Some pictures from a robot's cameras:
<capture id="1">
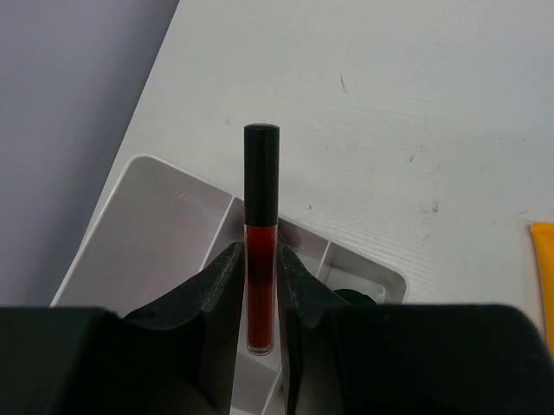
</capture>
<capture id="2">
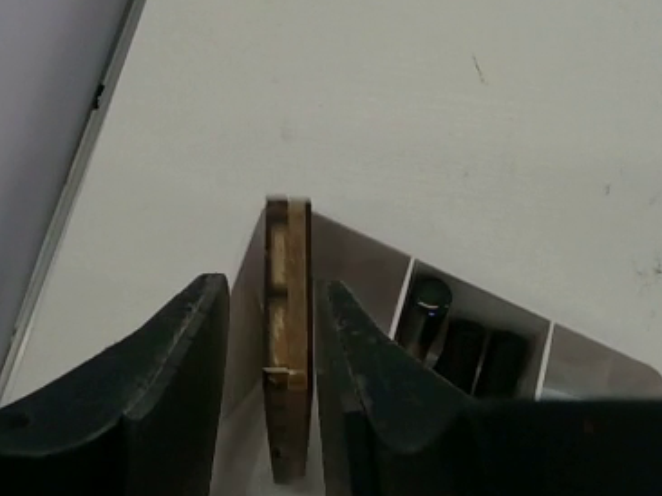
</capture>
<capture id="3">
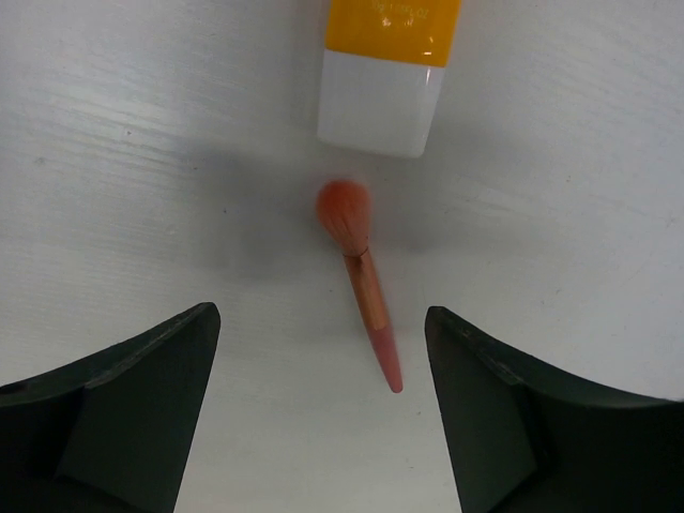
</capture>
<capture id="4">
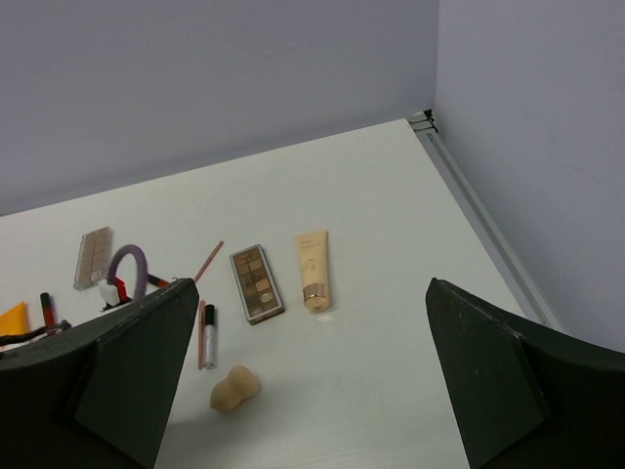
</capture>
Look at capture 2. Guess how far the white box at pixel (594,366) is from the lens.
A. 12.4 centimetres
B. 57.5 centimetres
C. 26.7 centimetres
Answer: C
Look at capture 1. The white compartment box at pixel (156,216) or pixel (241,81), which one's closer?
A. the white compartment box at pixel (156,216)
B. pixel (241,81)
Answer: A
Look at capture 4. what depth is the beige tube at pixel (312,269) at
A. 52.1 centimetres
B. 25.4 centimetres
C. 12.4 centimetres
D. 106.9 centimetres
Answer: A
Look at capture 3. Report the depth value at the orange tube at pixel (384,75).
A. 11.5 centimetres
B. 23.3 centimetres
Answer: A
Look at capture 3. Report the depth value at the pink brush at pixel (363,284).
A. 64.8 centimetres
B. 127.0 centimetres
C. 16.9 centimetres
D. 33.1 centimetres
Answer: C
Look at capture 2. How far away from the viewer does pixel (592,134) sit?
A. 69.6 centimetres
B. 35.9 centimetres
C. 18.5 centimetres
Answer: B
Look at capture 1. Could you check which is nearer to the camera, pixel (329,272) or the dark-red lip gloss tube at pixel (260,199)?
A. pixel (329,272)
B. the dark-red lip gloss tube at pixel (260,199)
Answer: B
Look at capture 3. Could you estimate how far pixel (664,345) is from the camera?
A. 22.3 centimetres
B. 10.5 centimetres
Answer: A
